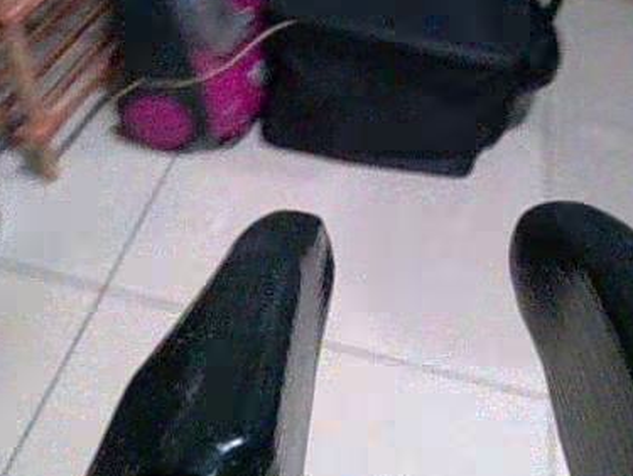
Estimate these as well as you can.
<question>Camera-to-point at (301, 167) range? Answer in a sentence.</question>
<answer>Measured from the camera, the point at (301, 167) is 100.5 cm away.</answer>
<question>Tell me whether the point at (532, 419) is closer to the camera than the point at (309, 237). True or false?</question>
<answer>False.</answer>
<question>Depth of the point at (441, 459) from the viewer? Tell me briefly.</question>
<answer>The point at (441, 459) sits 78.9 cm from the camera.</answer>
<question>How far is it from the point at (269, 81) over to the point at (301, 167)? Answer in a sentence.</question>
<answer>The straight-line distance between the point at (269, 81) and the point at (301, 167) is 13.1 cm.</answer>
